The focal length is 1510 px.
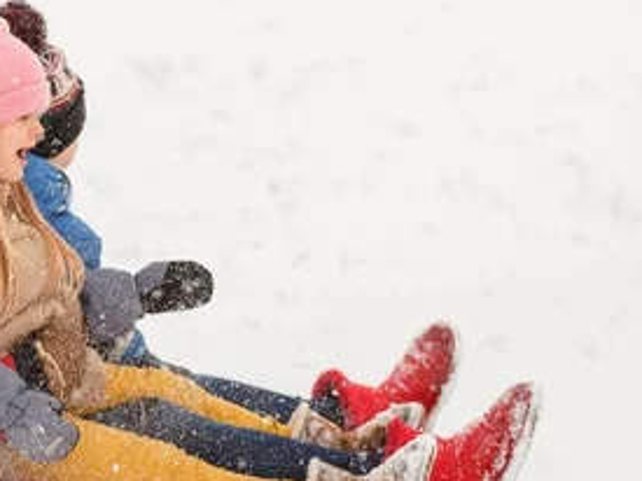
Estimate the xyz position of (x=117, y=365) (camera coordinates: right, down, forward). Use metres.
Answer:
(-0.70, 0.43, 5.22)

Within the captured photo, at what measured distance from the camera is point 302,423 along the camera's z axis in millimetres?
5326

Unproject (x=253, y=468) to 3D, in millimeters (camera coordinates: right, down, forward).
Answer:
(-216, 733, 4861)

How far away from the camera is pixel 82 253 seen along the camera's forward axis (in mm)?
5504

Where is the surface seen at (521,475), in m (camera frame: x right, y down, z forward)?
(0.79, 0.93, 6.08)

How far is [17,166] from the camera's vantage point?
15.7 ft

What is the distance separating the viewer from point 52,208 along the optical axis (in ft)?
17.8

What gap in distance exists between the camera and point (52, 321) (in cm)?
485

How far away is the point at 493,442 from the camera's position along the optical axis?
4.75m

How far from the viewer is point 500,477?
15.5ft

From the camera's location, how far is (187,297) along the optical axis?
214 inches

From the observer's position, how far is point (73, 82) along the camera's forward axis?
5981 mm
